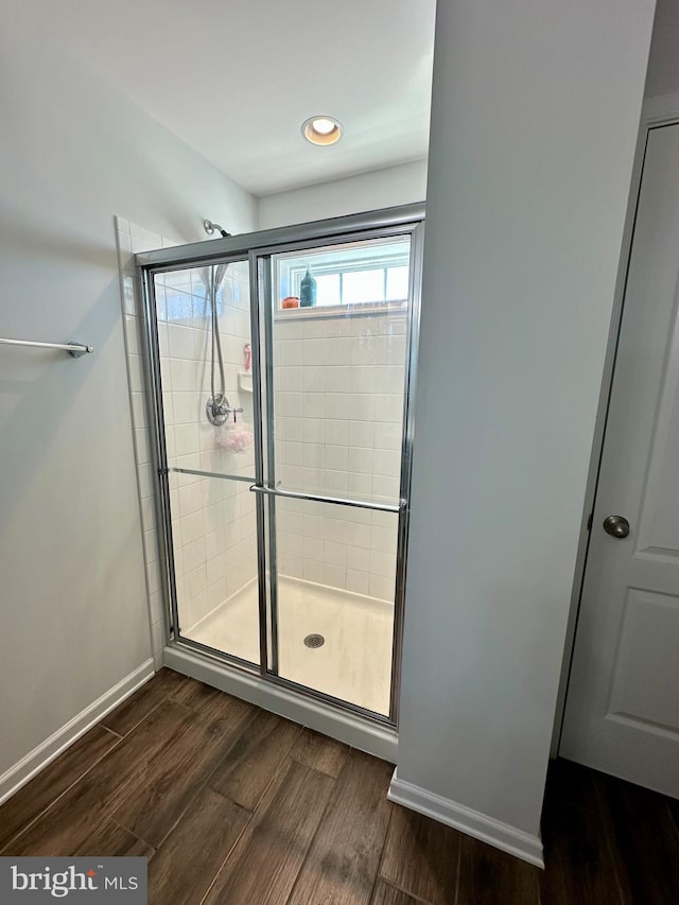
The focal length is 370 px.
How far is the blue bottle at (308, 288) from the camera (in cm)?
190.2
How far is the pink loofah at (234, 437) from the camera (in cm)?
204.1
